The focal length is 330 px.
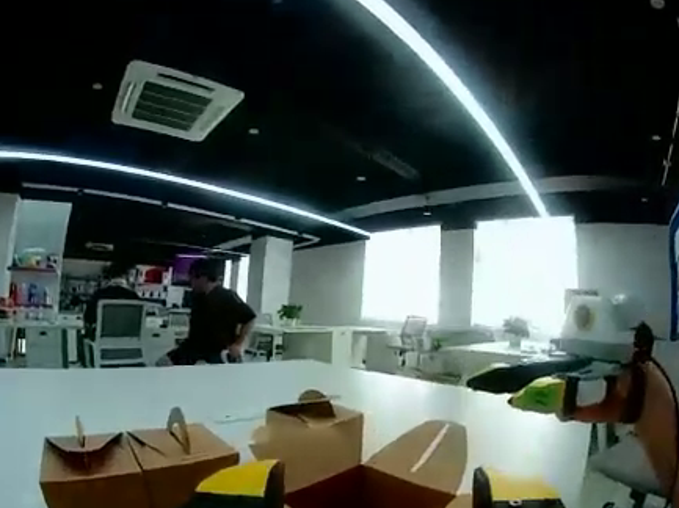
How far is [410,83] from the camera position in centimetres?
226.9

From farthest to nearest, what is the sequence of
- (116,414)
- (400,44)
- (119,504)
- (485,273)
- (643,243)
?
1. (485,273)
2. (643,243)
3. (400,44)
4. (116,414)
5. (119,504)

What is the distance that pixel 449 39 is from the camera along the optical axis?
1.703 meters

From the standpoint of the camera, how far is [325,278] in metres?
5.703

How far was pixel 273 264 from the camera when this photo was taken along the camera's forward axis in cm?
568.2

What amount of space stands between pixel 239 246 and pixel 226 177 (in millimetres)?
2269

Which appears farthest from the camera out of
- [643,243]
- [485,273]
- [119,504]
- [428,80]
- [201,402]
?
[485,273]

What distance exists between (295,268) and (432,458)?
5.923m

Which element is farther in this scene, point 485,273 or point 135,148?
point 485,273

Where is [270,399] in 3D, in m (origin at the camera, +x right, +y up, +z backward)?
(-0.171, -0.338, -0.721)

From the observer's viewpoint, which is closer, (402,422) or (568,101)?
(402,422)

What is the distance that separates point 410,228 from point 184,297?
3434 mm

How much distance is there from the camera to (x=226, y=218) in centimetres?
510.6

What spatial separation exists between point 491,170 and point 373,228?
7.788 ft

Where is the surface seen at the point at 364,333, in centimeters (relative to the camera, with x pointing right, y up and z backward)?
(34.7, -109.7, -448.7)

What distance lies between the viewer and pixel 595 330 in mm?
240

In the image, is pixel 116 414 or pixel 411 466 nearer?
pixel 411 466

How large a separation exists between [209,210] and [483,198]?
3948 millimetres

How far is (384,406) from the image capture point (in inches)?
27.81

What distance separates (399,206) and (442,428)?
14.314 ft

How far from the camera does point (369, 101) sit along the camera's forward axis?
2.523m

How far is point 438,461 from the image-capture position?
229mm

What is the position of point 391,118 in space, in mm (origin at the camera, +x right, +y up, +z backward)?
(427, 1225, -2753)
